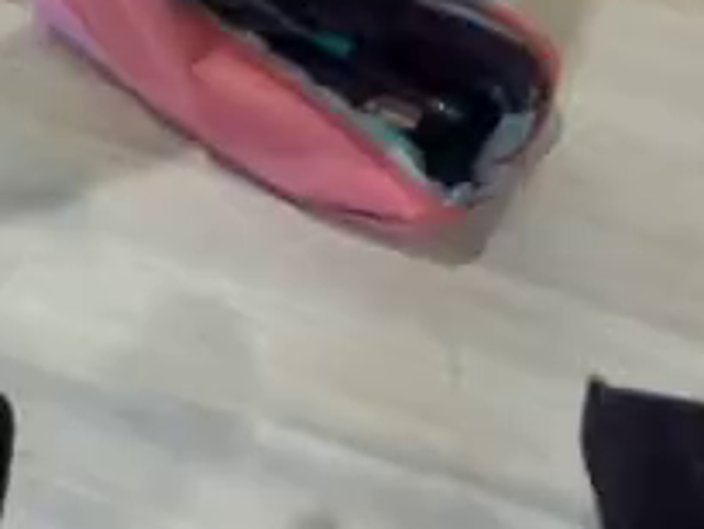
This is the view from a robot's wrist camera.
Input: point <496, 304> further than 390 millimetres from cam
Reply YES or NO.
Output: YES
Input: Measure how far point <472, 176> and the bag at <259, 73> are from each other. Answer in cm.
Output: 9.5 centimetres
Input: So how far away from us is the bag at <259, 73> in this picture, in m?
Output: 0.478 metres
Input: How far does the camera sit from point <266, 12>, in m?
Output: 0.328 metres
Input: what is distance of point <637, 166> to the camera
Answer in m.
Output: 0.541 metres
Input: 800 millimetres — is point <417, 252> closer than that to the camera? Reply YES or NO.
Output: YES
